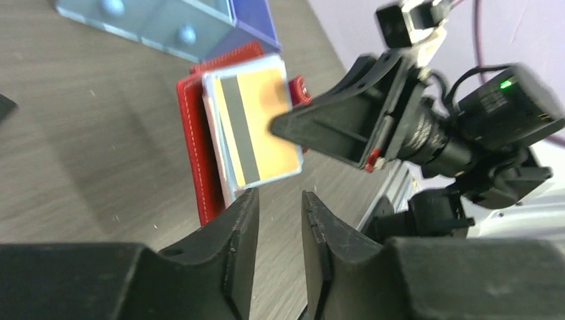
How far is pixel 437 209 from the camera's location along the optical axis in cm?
43.6

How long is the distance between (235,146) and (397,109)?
135 millimetres

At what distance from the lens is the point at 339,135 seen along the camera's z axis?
251 millimetres

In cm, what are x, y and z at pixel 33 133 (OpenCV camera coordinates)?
(-18.5, -2.0, 22.4)

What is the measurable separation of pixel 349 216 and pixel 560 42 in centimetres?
50.0

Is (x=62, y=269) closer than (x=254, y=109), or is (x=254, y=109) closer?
(x=62, y=269)

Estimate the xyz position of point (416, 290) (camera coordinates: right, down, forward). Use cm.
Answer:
(1.4, 1.3, 3.1)

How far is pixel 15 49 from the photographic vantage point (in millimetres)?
235

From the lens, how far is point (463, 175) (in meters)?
0.307

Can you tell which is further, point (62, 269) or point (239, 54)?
point (239, 54)

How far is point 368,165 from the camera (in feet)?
0.828

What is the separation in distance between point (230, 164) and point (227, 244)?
152 mm

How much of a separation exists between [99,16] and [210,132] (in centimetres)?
17.9

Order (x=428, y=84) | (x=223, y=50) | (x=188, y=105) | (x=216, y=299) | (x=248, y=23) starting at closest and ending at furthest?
(x=216, y=299), (x=188, y=105), (x=428, y=84), (x=223, y=50), (x=248, y=23)

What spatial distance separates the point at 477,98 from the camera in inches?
10.10

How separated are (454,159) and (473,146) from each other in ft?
0.080

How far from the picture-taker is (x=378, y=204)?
1.887ft

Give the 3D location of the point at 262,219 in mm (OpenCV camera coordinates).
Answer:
(-23, 70, 359)

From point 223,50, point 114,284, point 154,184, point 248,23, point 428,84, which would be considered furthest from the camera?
point 248,23

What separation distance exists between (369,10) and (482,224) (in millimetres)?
505

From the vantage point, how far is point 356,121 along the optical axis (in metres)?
0.252

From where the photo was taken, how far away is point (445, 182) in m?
0.730

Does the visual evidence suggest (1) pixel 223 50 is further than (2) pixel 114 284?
Yes
